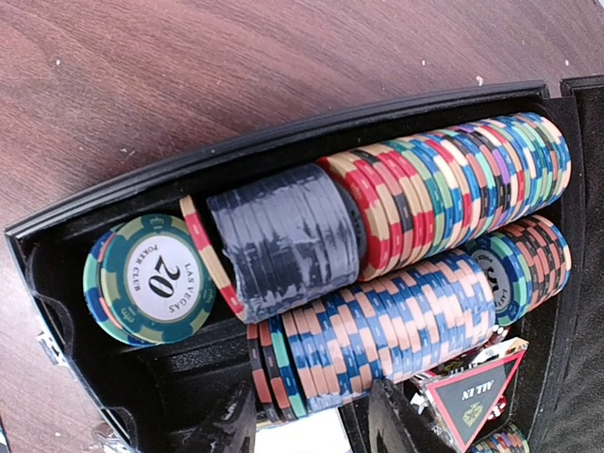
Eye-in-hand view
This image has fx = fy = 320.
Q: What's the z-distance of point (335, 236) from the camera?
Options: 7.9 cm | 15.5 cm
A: 7.9 cm
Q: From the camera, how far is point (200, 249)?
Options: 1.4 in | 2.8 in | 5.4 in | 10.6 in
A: 2.8 in
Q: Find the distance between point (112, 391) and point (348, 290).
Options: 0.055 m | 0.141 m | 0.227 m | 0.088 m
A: 0.088 m
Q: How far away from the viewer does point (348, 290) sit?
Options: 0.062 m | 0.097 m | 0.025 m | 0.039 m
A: 0.097 m
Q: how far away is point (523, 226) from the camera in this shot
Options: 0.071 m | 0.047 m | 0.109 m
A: 0.109 m
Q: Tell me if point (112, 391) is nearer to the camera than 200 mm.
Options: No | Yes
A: Yes
